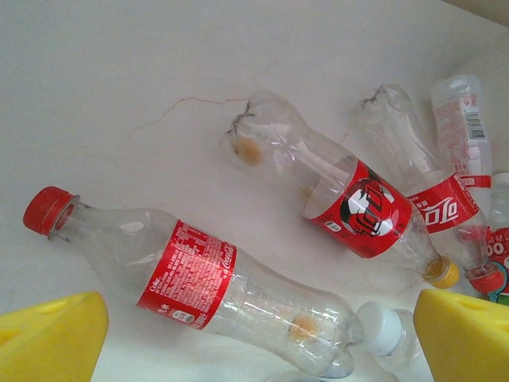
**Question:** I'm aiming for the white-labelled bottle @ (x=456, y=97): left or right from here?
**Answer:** Right.

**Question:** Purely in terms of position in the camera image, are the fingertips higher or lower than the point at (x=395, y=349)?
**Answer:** Higher.

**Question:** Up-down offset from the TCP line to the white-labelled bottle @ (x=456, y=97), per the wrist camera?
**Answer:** Up: 0.4 inches.

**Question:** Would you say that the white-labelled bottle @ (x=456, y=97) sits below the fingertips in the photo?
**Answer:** No.

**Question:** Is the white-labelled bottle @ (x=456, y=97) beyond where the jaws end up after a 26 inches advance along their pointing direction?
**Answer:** No.

